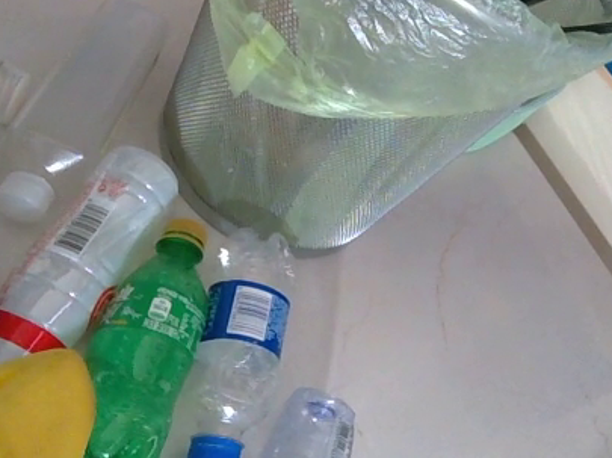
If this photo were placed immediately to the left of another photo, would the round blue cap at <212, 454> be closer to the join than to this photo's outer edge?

No

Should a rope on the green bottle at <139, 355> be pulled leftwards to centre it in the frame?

No

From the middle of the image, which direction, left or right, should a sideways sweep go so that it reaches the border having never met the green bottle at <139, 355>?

Right

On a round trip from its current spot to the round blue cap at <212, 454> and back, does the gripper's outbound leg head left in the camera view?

Yes

